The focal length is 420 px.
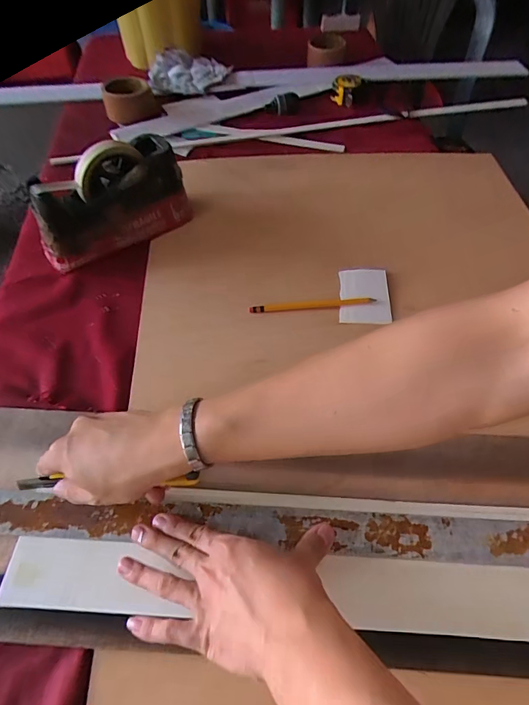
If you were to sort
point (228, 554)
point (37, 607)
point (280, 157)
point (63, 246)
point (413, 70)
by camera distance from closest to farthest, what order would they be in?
1. point (228, 554)
2. point (37, 607)
3. point (63, 246)
4. point (280, 157)
5. point (413, 70)

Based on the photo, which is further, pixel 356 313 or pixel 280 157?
pixel 280 157

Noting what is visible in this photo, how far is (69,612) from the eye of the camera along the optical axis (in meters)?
0.33

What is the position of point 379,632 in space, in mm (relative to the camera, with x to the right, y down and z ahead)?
(91, 220, 327)

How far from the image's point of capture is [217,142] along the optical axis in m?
0.76

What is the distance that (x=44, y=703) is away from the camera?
31.0 cm

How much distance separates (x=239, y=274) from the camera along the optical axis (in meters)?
0.55

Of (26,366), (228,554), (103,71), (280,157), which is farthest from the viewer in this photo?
(103,71)

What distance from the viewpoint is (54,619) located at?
332mm

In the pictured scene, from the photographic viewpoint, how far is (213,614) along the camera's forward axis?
279mm

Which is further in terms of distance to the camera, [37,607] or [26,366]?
[26,366]

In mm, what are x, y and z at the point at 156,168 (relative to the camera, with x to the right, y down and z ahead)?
(-141, -240, 543)

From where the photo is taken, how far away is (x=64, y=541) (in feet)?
1.19

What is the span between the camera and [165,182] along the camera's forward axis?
56.0cm

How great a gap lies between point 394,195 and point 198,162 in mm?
354

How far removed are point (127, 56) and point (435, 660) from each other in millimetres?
1212

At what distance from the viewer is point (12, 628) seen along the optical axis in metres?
0.33

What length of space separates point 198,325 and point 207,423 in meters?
0.25

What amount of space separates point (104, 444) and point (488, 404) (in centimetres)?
26.3

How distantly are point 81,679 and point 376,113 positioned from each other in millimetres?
910

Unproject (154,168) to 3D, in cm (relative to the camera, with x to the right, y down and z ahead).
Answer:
(-14.3, -24.0, 54.3)

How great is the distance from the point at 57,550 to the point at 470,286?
0.92m
